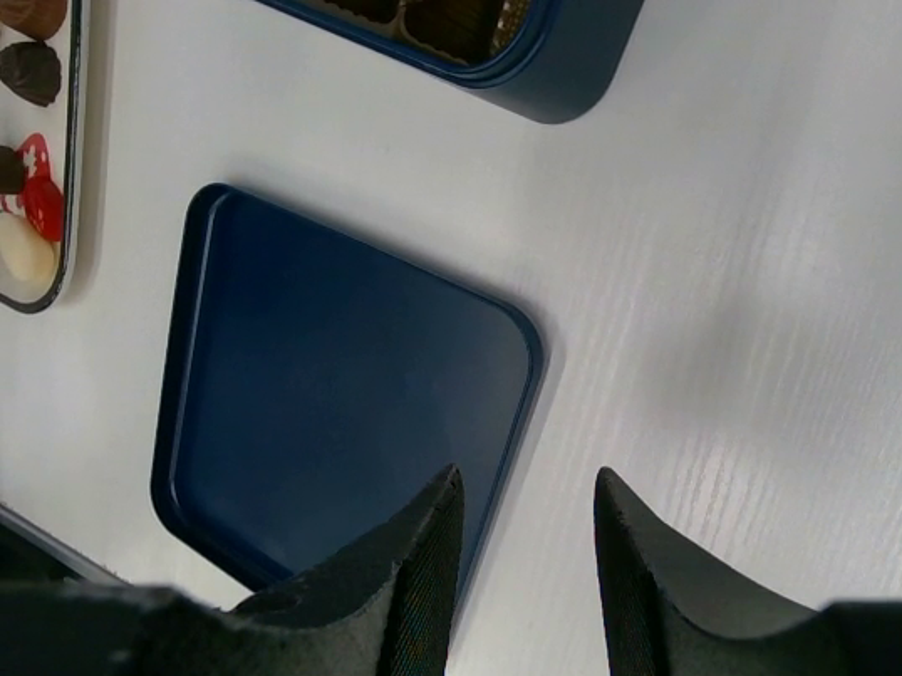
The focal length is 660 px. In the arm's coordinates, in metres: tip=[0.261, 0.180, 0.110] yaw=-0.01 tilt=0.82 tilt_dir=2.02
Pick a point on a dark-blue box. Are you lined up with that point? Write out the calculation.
Dark-blue box: at (549, 76)
Where the gripper would land if lowered straight down: (646, 414)
Error right in the picture ≈ -0.020 m
Error up in the picture ≈ 0.103 m
Picture right, in the arm's axes = (cos(yaw), sin(yaw)) = (cos(-0.01), sin(-0.01)) = (1.000, -0.010)
Picture up, in the arm's axes = (-sin(yaw), cos(yaw)) = (0.010, 1.000)
Move = error right × picture right + error up × picture up = -0.020 × (1.000, -0.010) + 0.103 × (0.010, 1.000) = (-0.019, 0.103) m
Goal = tip + move = (0.261, 0.180) + (-0.019, 0.103) = (0.242, 0.283) m
Distance to move = √((-0.019)² + 0.103²) = 0.105 m
Lined up (within 0.02 m)? 0.105 ≥ 0.02, so no
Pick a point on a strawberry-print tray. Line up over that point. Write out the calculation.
Strawberry-print tray: at (42, 135)
Where the gripper would land if lowered straight down: (646, 414)
Error right in the picture ≈ -0.326 m
Error up in the picture ≈ 0.123 m
Picture right, in the arm's axes = (cos(yaw), sin(yaw)) = (cos(-0.01), sin(-0.01)) = (1.000, -0.010)
Picture up, in the arm's axes = (-sin(yaw), cos(yaw)) = (0.010, 1.000)
Move = error right × picture right + error up × picture up = -0.326 × (1.000, -0.010) + 0.123 × (0.010, 1.000) = (-0.325, 0.126) m
Goal = tip + move = (0.261, 0.180) + (-0.325, 0.126) = (-0.064, 0.306) m
Distance to move = √((-0.325)² + 0.126²) = 0.349 m
Lined up before the move (within 0.02 m)? 0.349 ≥ 0.02, so no
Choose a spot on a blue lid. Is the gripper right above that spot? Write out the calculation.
Blue lid: at (332, 373)
Where the gripper would land if lowered straight down: (646, 414)
Error right in the picture ≈ -0.143 m
Error up in the picture ≈ 0.007 m
Picture right, in the arm's axes = (cos(yaw), sin(yaw)) = (cos(-0.01), sin(-0.01)) = (1.000, -0.010)
Picture up, in the arm's axes = (-sin(yaw), cos(yaw)) = (0.010, 1.000)
Move = error right × picture right + error up × picture up = -0.143 × (1.000, -0.010) + 0.007 × (0.010, 1.000) = (-0.143, 0.008) m
Goal = tip + move = (0.261, 0.180) + (-0.143, 0.008) = (0.118, 0.188) m
Distance to move = √((-0.143)² + 0.008²) = 0.143 m
Lined up (within 0.02 m)? 0.143 ≥ 0.02, so no
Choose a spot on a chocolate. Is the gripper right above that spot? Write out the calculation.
Chocolate: at (31, 76)
Where the gripper would land if lowered straight down: (646, 414)
Error right in the picture ≈ -0.309 m
Error up in the picture ≈ 0.146 m
Picture right, in the arm's axes = (cos(yaw), sin(yaw)) = (cos(-0.01), sin(-0.01)) = (1.000, -0.010)
Picture up, in the arm's axes = (-sin(yaw), cos(yaw)) = (0.010, 1.000)
Move = error right × picture right + error up × picture up = -0.309 × (1.000, -0.010) + 0.146 × (0.010, 1.000) = (-0.308, 0.149) m
Goal = tip + move = (0.261, 0.180) + (-0.308, 0.149) = (-0.047, 0.329) m
Distance to move = √((-0.308)² + 0.149²) = 0.342 m
Lined up (within 0.02 m)? 0.342 ≥ 0.02, so no
